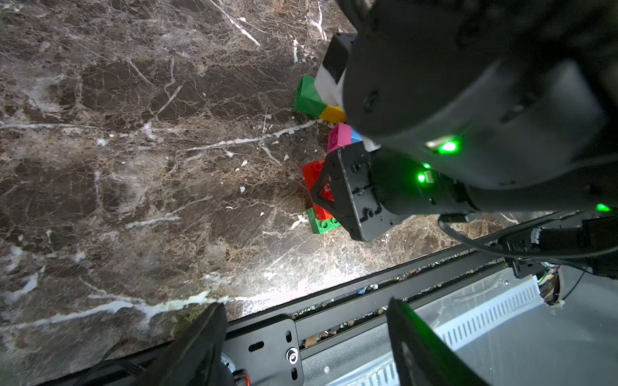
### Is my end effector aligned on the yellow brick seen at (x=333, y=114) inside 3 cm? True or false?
false

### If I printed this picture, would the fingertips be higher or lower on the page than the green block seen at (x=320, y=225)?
lower

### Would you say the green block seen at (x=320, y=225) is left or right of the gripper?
right

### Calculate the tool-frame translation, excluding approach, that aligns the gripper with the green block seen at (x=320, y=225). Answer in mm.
22 mm to the right, 73 mm down

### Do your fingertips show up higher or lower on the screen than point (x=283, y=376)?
higher

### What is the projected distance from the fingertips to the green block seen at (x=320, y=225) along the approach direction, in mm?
about 157 mm

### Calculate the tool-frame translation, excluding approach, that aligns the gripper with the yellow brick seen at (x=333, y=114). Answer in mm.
43 mm to the right, 36 mm up

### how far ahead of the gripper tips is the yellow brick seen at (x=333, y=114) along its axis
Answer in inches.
about 9.9 in

